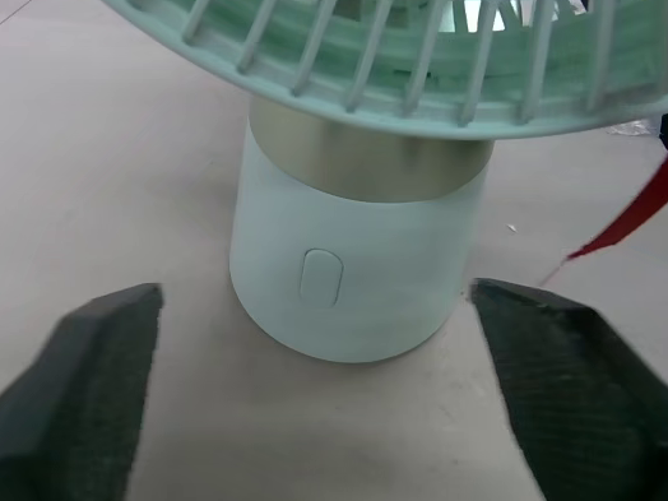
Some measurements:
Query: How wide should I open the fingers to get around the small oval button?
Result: 1.1 cm
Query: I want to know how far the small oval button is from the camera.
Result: 13.3 cm
